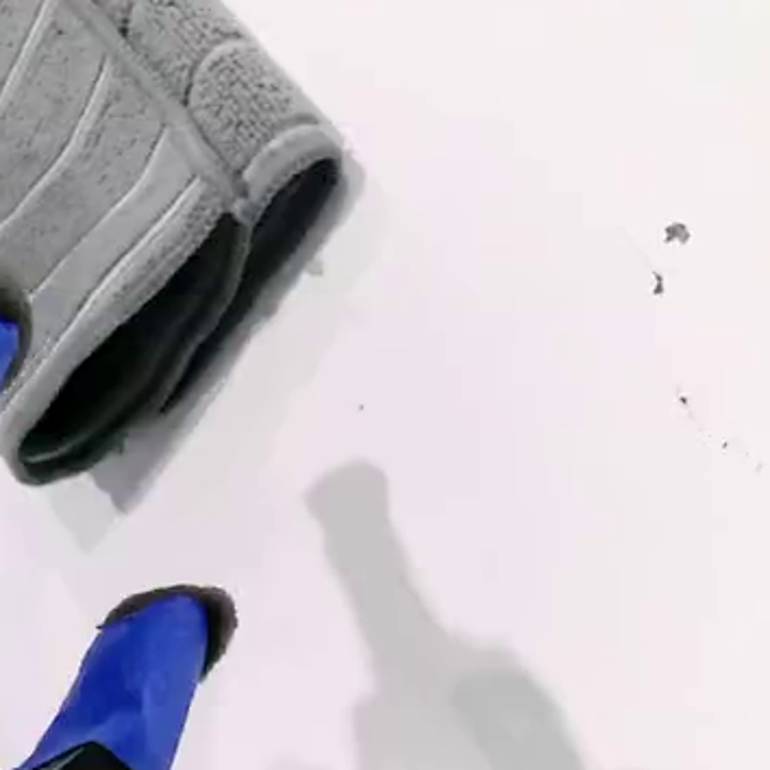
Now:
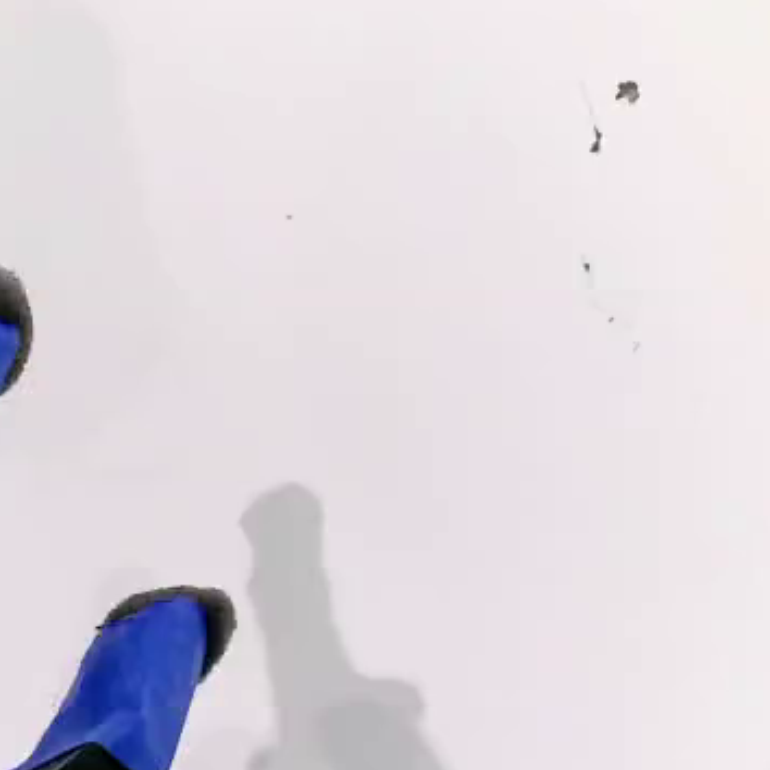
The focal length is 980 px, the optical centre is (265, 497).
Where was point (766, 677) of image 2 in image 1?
out of view
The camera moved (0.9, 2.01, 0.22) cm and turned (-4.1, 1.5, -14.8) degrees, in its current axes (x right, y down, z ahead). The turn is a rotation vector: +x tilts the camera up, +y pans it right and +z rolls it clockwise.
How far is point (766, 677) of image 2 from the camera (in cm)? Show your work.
Same point in image 1: out of view, so can't triangulate
Depth ~ 16.4 cm
